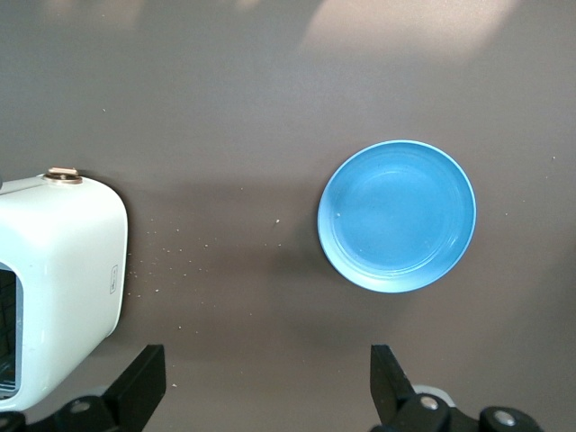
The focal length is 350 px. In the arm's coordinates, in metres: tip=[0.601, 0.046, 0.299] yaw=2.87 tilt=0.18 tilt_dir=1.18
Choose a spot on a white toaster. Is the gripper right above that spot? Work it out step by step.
White toaster: pixel (63, 220)
Going straight down, the gripper lands at: (288, 205)
Gap right in the picture: about -0.213 m
Gap up in the picture: about 0.018 m, after correcting for the viewing angle (in raw pixels, the point is below the landing spot)
Picture right, in the arm's axes = (cos(yaw), sin(yaw)) = (cos(2.87), sin(2.87)) = (-0.963, 0.268)
Picture up, in the arm's axes = (-sin(yaw), cos(yaw)) = (-0.268, -0.963)
Move = gap right * picture right + gap up * picture up = -0.213 * (-0.963, 0.268) + 0.018 * (-0.268, -0.963) = (0.200, -0.074) m
New position = tip + move = (0.601, 0.046) + (0.200, -0.074) = (0.801, -0.028) m
Distance to move = sqrt(0.200^2 + (-0.074)^2) = 0.213 m
Lined up (within 0.02 m)? 0.213 >= 0.02, so no
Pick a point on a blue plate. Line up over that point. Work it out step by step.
Blue plate: pixel (397, 211)
Going straight down, the gripper lands at: (288, 205)
Gap right in the picture: about 0.143 m
Gap up in the picture: about -0.010 m
Picture right, in the arm's axes = (cos(yaw), sin(yaw)) = (cos(2.87), sin(2.87)) = (-0.963, 0.268)
Picture up, in the arm's axes = (-sin(yaw), cos(yaw)) = (-0.268, -0.963)
Move = gap right * picture right + gap up * picture up = 0.143 * (-0.963, 0.268) + (-0.010) * (-0.268, -0.963) = (-0.135, 0.048) m
New position = tip + move = (0.601, 0.046) + (-0.135, 0.048) = (0.466, 0.094) m
Distance to move = sqrt((-0.135)^2 + 0.048^2) = 0.143 m
Lined up before the move (within 0.02 m)? 0.143 >= 0.02, so no
